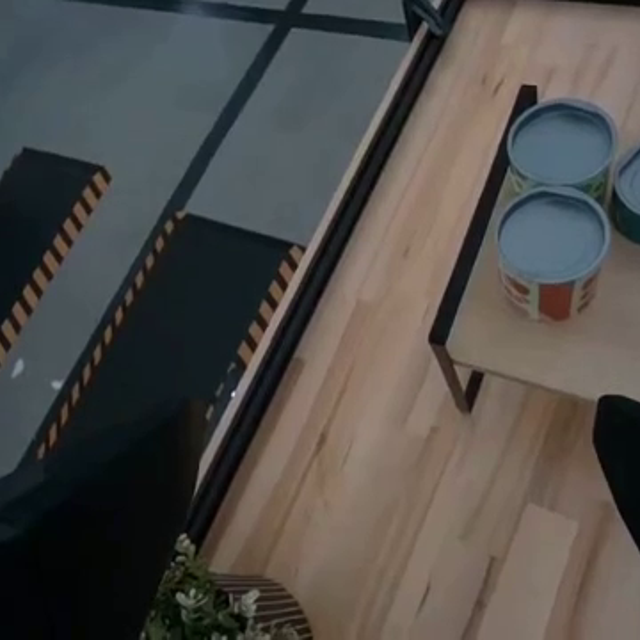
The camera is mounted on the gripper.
width of the round grey-topped metal can seen at [562, 134] ... 6 cm.
the round grey-topped metal can seen at [562, 134] depth estimate ... 36 cm.
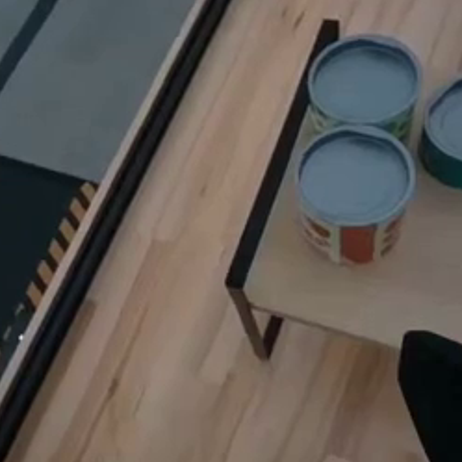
the round grey-topped metal can seen at [366, 73] depth estimate ... 36 cm.
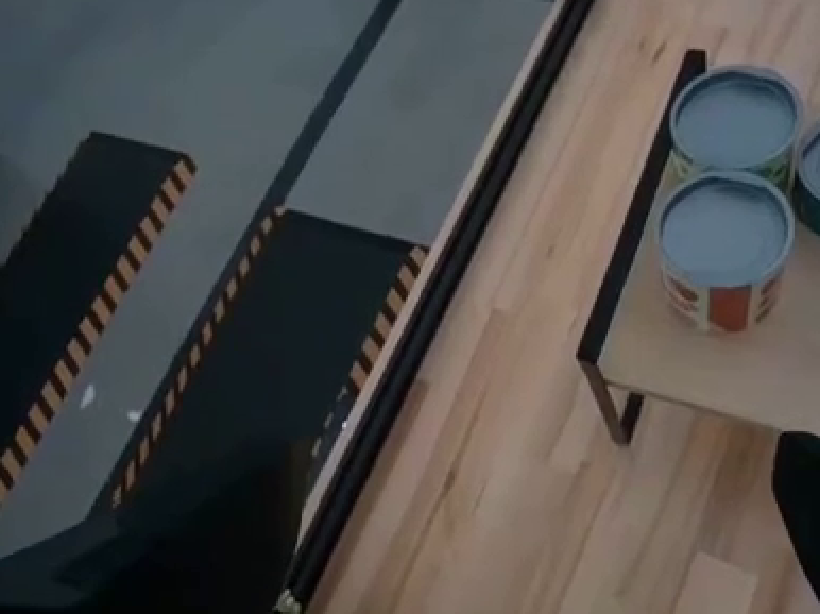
the round grey-topped metal can seen at [736, 111] depth estimate ... 36 cm.
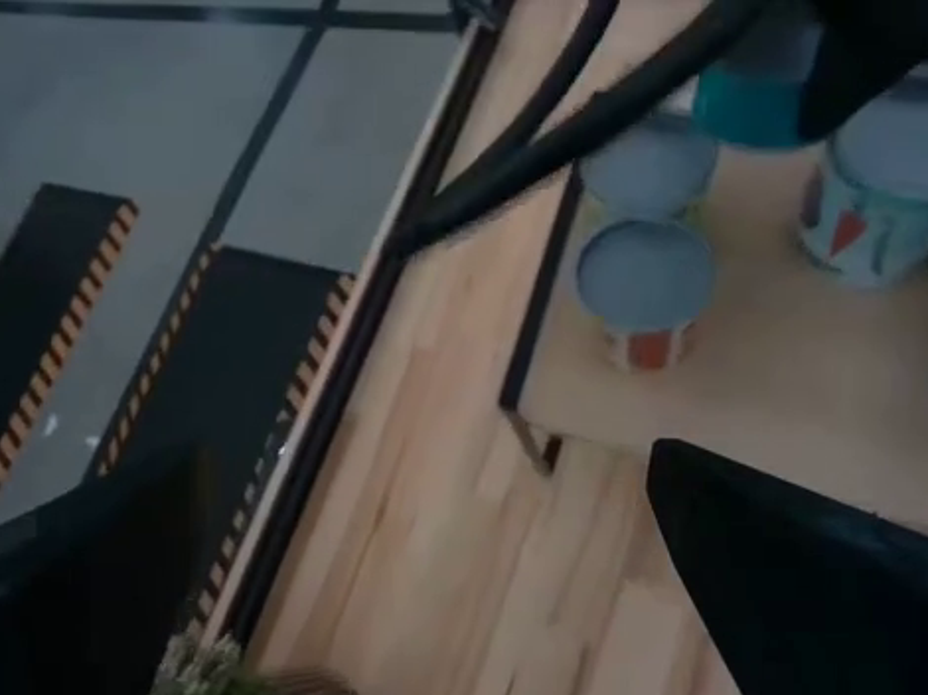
the can seen at [644, 263] depth estimate ... 31 cm.
